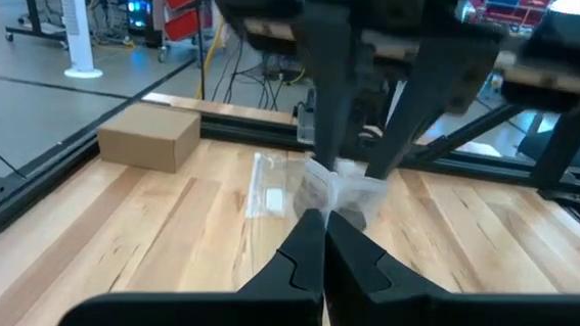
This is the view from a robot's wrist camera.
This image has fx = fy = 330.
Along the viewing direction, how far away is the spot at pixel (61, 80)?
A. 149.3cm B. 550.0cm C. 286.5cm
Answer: C.
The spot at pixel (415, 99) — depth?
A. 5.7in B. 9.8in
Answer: A.
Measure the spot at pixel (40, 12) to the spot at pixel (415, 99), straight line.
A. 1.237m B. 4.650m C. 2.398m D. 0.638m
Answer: B.
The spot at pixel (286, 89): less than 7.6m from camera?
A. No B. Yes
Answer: B.
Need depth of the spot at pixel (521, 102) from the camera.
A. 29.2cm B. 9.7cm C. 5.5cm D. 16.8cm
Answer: D.
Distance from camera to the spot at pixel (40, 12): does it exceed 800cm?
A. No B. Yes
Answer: A.
